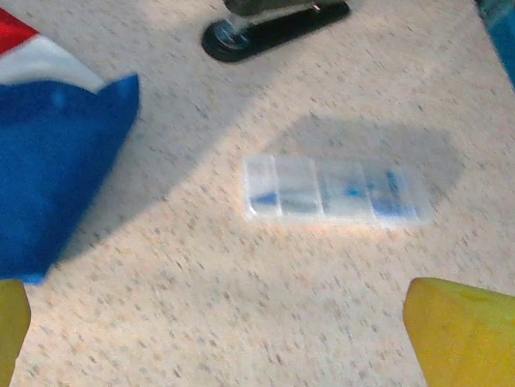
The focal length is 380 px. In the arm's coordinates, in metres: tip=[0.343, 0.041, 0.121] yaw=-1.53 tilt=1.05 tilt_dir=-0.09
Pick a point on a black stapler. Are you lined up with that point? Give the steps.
Black stapler: pixel (281, 5)
Going straight down, the gripper lands at: (165, 351)
Offset right in the picture ≈ 0.067 m
Offset up in the picture ≈ 0.225 m
Picture right, in the arm's axes = (cos(yaw), sin(yaw)) = (cos(-1.53), sin(-1.53)) = (0.041, -0.999)
Picture up, in the arm's axes = (-sin(yaw), cos(yaw)) = (0.999, 0.041)
Move = offset right × picture right + offset up × picture up = 0.067 × (0.041, -0.999) + 0.225 × (0.999, 0.041) = (0.228, -0.058) m
New position = tip + move = (0.343, 0.041) + (0.228, -0.058) = (0.571, -0.017) m
Distance to move = √(0.228² + (-0.058)²) = 0.235 m
Lined up (within 0.02 m)? 0.235 ≥ 0.02, so no
